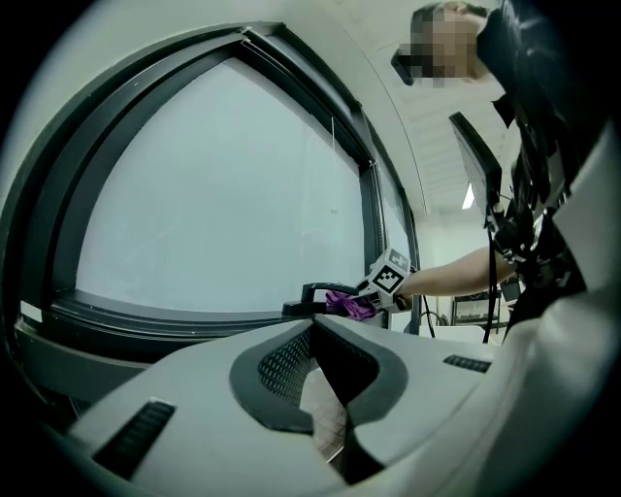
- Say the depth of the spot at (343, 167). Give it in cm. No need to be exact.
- 62 cm
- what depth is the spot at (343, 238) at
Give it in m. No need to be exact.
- 0.52 m
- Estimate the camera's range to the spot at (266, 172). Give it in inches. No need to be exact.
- 12 in
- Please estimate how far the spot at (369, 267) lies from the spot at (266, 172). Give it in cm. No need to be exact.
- 53 cm
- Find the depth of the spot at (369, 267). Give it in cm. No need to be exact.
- 61 cm
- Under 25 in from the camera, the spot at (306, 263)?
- Yes
